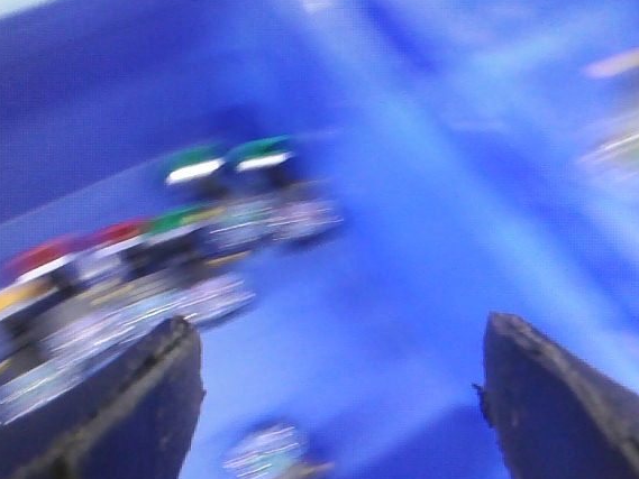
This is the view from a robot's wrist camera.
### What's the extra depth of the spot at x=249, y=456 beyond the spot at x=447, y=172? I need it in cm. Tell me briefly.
The spot at x=249, y=456 sits 6.6 cm further back.

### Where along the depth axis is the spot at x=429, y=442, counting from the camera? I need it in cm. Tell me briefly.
Close to 34.4 cm.

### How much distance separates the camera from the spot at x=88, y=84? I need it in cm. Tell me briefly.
That's 30.8 cm.

